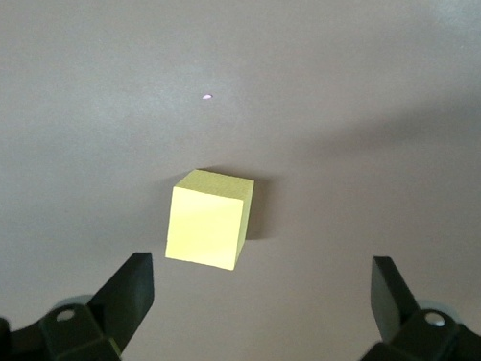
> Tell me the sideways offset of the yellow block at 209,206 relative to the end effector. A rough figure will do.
Left 5 cm
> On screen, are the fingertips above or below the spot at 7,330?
Above
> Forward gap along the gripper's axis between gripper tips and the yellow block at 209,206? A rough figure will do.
Roughly 14 cm
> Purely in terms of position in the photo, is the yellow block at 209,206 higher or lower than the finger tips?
Higher
